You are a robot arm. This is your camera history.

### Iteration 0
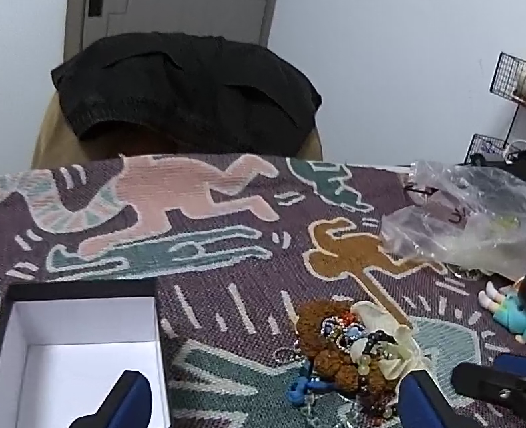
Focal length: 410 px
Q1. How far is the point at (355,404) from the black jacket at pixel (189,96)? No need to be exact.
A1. Estimated: 58 cm.

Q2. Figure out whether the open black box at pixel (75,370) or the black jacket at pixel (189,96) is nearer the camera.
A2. That would be the open black box.

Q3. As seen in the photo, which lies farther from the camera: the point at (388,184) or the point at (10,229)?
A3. The point at (388,184) is farther.


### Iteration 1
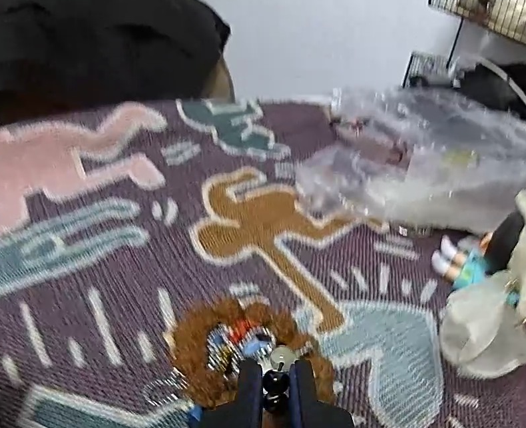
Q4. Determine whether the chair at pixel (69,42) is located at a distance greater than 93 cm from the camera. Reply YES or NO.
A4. NO

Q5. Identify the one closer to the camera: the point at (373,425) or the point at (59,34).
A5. The point at (373,425), I think.

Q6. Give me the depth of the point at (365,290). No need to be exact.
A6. Close to 29 cm.

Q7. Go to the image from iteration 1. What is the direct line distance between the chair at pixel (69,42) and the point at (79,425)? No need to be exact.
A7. About 53 cm apart.

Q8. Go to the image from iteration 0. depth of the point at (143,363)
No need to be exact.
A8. Roughly 26 cm.


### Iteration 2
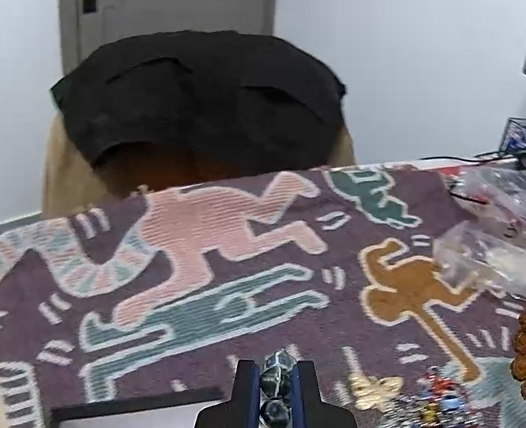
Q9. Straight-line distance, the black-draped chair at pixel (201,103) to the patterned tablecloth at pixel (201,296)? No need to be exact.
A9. Roughly 37 cm in a straight line.

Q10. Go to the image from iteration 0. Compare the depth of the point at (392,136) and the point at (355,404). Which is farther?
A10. The point at (392,136), it's more distant.

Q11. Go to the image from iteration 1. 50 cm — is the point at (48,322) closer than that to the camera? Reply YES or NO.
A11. YES

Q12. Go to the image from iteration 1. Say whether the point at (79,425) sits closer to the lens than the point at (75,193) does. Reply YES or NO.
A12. YES

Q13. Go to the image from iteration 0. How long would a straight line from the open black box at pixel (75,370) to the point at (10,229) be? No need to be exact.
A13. I'd say 21 cm.

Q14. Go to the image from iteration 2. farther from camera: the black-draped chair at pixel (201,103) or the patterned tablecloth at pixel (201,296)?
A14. Looks like the black-draped chair.

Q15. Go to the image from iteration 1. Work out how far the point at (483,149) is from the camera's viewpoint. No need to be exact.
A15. Roughly 37 cm from the viewpoint.

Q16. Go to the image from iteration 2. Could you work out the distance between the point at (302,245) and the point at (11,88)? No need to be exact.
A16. Best guess: 139 cm.

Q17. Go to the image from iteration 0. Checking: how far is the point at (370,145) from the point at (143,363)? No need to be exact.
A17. Around 116 cm, point to point.

